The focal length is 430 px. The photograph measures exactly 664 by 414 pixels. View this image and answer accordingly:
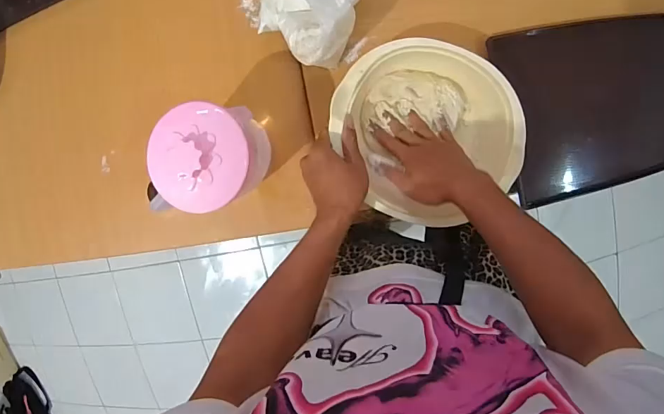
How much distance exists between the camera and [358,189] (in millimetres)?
484

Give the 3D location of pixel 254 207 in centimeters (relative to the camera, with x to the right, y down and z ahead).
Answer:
(-10.7, 0.1, 59.4)

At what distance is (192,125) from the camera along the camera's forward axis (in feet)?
1.428

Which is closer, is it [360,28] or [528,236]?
[528,236]

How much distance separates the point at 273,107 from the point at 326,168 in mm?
150

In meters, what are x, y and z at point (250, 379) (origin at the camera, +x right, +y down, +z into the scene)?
(-0.069, 0.151, 0.352)

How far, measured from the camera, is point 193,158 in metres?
0.422

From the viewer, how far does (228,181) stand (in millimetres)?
447

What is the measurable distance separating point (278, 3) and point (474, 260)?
432 millimetres

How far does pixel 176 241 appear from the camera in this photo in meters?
0.614

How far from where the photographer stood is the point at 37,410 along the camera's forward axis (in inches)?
59.78

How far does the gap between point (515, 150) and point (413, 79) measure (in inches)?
6.30

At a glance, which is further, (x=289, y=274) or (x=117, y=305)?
(x=117, y=305)

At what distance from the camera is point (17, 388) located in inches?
58.80

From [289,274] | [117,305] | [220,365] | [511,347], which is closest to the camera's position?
[511,347]

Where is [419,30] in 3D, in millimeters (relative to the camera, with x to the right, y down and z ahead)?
(118, -235, 538)

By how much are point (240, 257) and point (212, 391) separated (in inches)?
42.93

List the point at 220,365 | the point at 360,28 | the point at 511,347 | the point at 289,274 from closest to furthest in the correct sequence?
1. the point at 511,347
2. the point at 220,365
3. the point at 289,274
4. the point at 360,28

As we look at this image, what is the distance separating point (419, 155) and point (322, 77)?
175 millimetres

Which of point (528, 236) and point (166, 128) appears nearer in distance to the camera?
point (528, 236)

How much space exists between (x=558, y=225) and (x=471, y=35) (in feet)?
3.227

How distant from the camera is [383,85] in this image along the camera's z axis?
21.23 inches

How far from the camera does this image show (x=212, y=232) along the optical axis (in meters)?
0.606
